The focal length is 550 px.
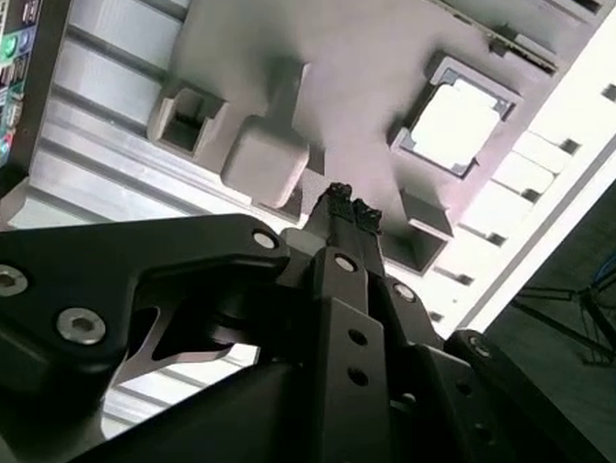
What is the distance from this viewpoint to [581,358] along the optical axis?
149.9 centimetres

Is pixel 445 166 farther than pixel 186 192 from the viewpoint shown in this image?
No

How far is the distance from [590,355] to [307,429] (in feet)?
5.47

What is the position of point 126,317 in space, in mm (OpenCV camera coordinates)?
(-26, 12, 78)

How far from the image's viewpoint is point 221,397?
75 millimetres

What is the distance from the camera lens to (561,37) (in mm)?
323

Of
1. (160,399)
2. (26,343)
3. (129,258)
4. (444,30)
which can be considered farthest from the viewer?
(160,399)

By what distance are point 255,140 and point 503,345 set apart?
143.8 centimetres

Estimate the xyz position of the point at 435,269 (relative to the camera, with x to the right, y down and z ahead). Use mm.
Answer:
(97, 29, 415)

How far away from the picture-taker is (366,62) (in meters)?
0.33

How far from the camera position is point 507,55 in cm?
30.6

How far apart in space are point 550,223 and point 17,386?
386 mm

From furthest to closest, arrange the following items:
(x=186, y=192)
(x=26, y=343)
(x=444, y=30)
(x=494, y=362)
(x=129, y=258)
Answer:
1. (x=186, y=192)
2. (x=444, y=30)
3. (x=494, y=362)
4. (x=129, y=258)
5. (x=26, y=343)

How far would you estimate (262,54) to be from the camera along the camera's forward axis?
1.096ft

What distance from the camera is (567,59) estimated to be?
1.081 ft

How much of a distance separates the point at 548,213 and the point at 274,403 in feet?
1.17

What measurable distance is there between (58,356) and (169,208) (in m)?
0.33

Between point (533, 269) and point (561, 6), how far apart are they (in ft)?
0.62

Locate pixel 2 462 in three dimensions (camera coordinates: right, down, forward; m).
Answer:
(-0.039, 0.029, 0.066)

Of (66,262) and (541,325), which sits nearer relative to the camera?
(66,262)

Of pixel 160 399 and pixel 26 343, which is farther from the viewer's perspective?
pixel 160 399

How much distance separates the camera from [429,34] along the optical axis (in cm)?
32.5

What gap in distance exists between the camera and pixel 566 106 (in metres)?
0.35
